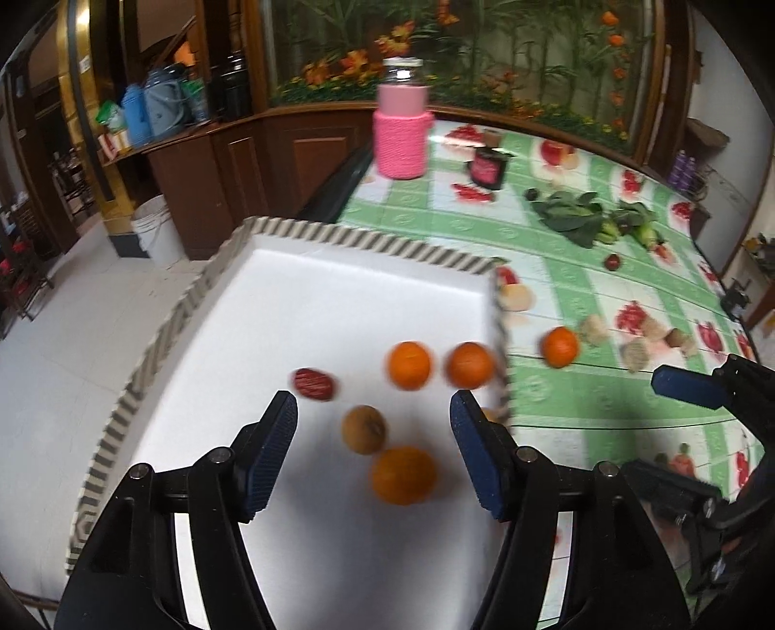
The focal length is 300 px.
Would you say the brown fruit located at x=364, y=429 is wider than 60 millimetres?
no
